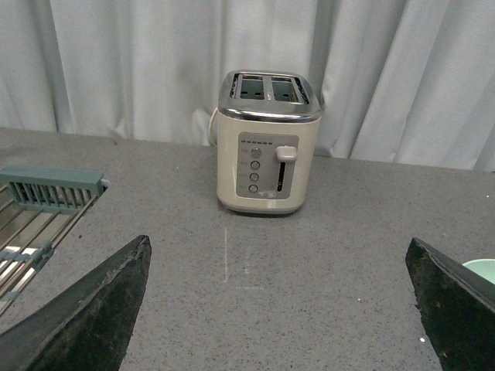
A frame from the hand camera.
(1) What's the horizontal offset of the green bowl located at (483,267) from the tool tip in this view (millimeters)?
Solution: 301 mm right
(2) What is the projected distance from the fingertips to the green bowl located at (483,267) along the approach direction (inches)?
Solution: 8.6 in
